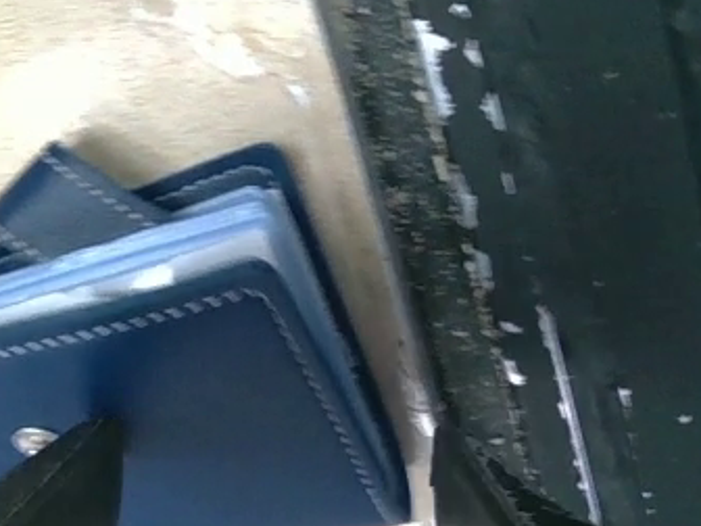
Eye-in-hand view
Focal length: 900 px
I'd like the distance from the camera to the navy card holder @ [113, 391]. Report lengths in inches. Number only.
5.5

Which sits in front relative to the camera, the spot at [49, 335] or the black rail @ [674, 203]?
spot at [49, 335]

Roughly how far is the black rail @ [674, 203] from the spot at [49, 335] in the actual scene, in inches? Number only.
4.2

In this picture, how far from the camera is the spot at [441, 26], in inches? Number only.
6.0

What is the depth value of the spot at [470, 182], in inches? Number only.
6.3

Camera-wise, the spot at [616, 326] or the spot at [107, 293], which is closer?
spot at [107, 293]

